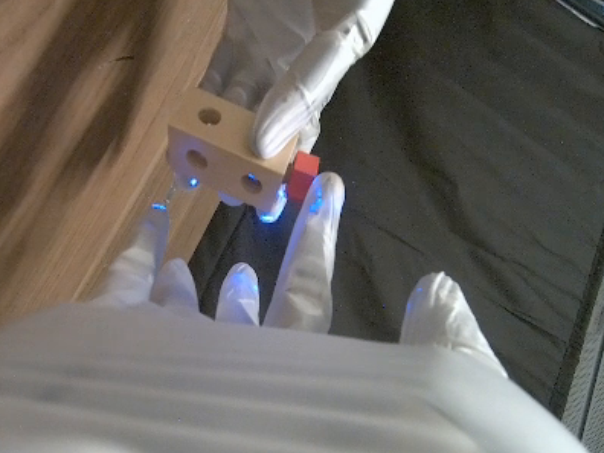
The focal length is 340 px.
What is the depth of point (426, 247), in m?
0.726
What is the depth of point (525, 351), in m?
0.714
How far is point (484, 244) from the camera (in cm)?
74.2
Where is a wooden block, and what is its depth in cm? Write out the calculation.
Position in the image: (212, 156)
Opposite edges: (169, 122), (285, 173)
Size in the image = √((285 − 169)² + (173 − 122)²) = 127 px
Physical size ≈ 6.1 cm
Depth = focal length × physical size ÷ size in the image = 340 × 6.1 ÷ 127 = 16.3 cm
